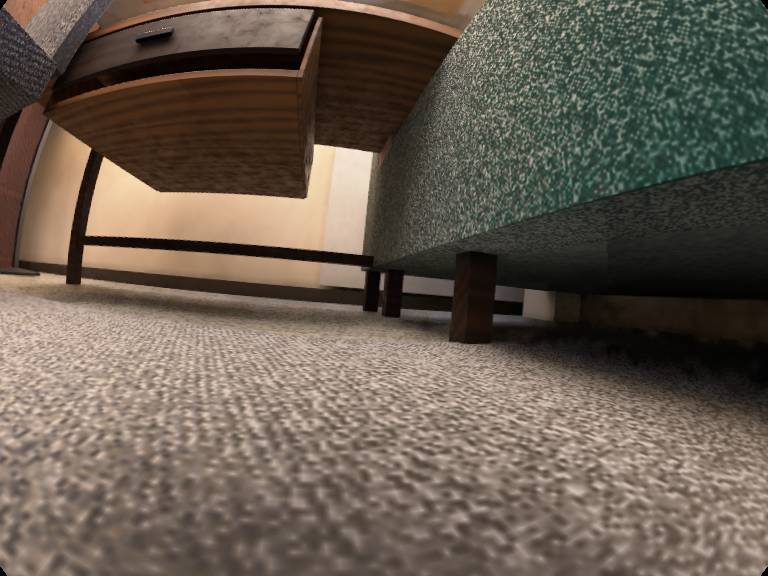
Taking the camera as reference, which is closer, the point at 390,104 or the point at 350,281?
the point at 390,104

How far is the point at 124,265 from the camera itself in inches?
51.85

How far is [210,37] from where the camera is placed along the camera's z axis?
33.1cm

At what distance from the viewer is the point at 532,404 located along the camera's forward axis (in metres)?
0.198

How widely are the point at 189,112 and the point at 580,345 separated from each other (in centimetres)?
101.6

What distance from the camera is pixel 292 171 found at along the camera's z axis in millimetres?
852

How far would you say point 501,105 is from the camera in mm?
302

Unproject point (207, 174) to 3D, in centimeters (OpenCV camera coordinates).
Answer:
(-63.9, -41.1, 84.2)

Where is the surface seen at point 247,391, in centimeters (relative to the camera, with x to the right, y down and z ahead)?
(-10.0, 7.6, 18.4)

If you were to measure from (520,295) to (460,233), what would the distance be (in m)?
1.746

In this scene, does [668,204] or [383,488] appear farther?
[668,204]

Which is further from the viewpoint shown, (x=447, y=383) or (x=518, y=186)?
(x=518, y=186)

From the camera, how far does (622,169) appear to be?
0.149 metres

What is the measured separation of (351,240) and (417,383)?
56.60 inches

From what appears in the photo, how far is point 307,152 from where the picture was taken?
2.673ft

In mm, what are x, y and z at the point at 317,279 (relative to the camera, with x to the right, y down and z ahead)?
(-388, -50, 1636)

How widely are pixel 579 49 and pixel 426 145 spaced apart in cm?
43.8

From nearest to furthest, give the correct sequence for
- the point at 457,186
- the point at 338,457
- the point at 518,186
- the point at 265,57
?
the point at 338,457 < the point at 518,186 < the point at 457,186 < the point at 265,57

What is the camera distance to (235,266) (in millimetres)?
1518

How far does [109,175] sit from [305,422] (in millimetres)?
2372

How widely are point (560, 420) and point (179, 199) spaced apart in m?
1.993

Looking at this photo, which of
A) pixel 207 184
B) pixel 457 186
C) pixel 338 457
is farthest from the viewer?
pixel 207 184

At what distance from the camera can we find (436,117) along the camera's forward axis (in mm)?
526
